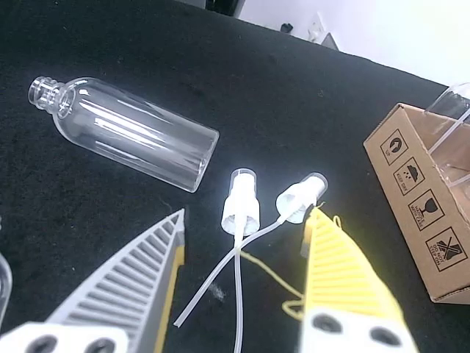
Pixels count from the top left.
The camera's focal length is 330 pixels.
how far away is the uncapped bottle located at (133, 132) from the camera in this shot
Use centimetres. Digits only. 20.5
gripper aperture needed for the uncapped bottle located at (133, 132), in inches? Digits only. 1.8
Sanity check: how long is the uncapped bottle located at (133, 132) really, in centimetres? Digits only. 12.1
